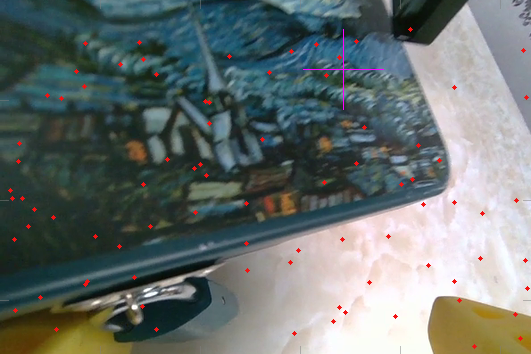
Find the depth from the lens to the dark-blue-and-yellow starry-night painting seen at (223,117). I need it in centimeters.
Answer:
Approximately 5.3 cm
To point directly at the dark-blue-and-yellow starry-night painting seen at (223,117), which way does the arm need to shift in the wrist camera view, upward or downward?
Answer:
Up
